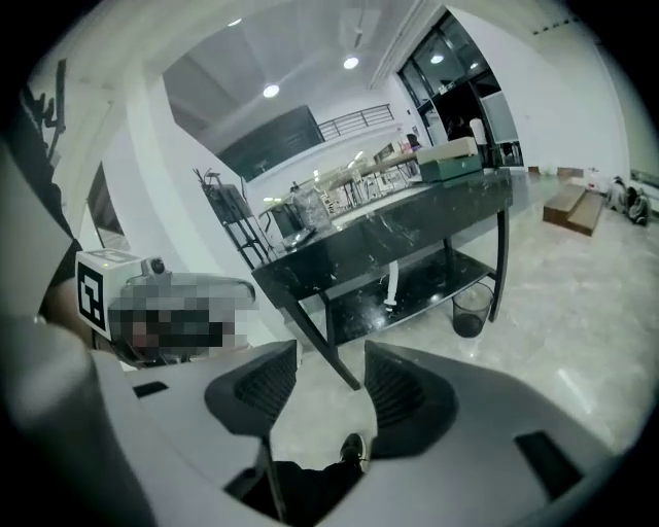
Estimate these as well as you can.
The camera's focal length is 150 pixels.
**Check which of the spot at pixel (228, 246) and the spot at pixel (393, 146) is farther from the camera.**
The spot at pixel (393, 146).

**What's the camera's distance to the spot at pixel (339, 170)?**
Roughly 520 cm.

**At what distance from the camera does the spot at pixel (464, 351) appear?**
Roughly 63 cm.

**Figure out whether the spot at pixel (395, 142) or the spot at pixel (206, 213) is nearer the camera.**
The spot at pixel (206, 213).

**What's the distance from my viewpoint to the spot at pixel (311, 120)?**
Roughly 423 cm.

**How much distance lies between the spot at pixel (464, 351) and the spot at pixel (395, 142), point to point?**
Roughly 734 cm.

